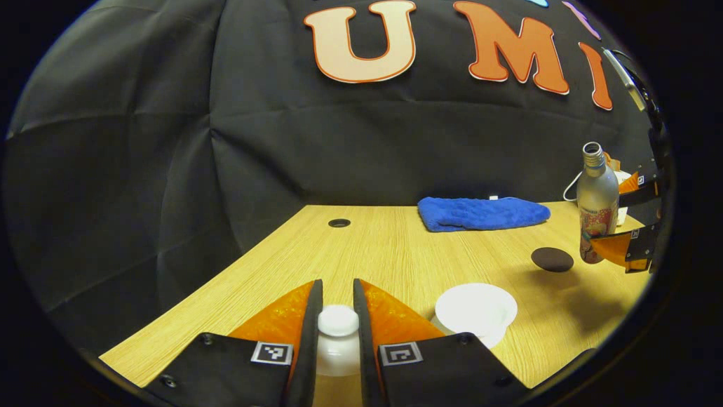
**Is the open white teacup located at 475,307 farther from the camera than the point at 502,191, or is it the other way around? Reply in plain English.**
Comparing the point at 502,191 and the open white teacup located at 475,307, the more distant object is the point at 502,191.

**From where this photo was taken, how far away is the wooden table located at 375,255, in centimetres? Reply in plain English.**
The wooden table located at 375,255 lies at roughly 40.6 centimetres from the camera.

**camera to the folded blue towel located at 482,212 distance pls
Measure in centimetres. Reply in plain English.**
In this image, the depth of the folded blue towel located at 482,212 is roughly 50.7 centimetres.

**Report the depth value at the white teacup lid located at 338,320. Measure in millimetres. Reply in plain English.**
From the viewpoint of this photo, the white teacup lid located at 338,320 is 97 millimetres away.

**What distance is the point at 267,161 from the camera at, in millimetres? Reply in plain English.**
The point at 267,161 is at a depth of 609 millimetres.

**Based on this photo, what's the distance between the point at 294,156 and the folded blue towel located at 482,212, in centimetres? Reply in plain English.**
Between the point at 294,156 and the folded blue towel located at 482,212, the distance is 54.5 centimetres.

